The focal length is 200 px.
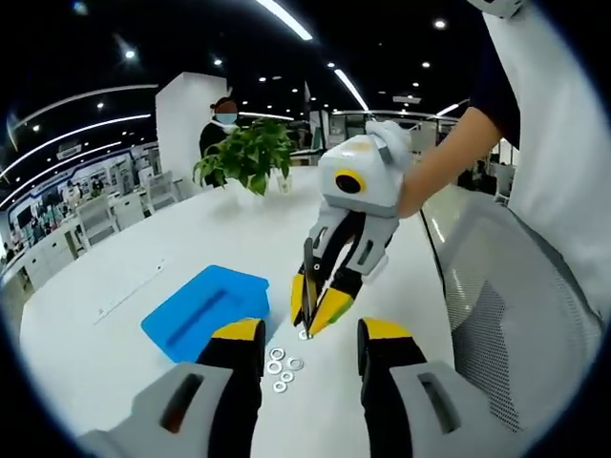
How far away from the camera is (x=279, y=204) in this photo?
0.763 meters

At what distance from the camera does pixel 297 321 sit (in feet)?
0.549

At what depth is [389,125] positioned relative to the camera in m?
0.150

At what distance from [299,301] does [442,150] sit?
0.245 metres

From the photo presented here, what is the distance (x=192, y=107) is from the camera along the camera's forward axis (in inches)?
89.92

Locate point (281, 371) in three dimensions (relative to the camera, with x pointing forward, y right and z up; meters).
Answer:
(0.186, -0.033, -0.162)

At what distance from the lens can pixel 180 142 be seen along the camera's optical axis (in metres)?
2.384

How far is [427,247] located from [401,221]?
0.501 ft

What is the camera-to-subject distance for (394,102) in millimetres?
4472

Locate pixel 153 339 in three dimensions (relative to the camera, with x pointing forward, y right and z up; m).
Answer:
(0.158, -0.186, -0.130)

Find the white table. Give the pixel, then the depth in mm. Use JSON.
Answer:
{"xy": [182, 239], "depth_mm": 519}

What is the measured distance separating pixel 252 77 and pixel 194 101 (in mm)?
1553

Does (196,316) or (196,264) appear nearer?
(196,316)

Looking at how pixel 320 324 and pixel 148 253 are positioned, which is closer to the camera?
pixel 320 324

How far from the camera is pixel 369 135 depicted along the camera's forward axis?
168 millimetres

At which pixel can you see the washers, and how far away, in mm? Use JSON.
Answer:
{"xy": [275, 366], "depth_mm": 192}

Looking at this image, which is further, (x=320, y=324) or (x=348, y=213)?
(x=348, y=213)

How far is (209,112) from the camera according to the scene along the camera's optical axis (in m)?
2.603

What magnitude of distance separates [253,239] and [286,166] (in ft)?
1.146
